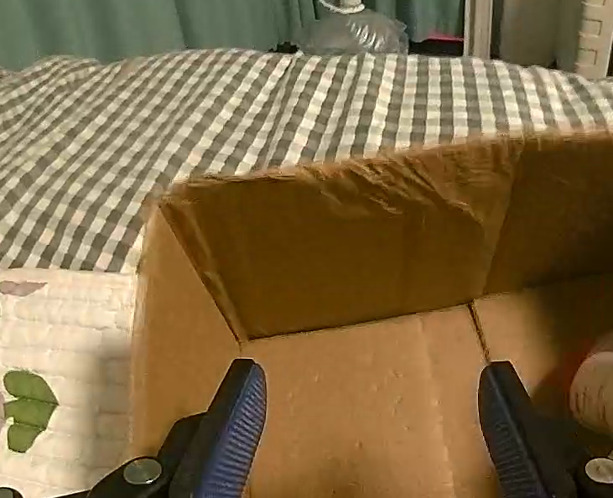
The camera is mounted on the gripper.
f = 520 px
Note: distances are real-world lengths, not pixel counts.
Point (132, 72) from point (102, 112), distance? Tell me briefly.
Best guess: 3.1 inches.
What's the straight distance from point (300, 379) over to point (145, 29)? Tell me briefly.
Roughly 49.6 inches.
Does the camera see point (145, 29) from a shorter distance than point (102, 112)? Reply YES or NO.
NO
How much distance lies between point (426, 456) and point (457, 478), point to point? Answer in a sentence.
I'd say 0.7 inches.
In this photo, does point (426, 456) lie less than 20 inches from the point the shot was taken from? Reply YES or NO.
YES
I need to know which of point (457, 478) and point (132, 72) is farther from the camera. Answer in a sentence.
It's point (132, 72).
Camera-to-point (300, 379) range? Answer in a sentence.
It's about 9.1 inches away.
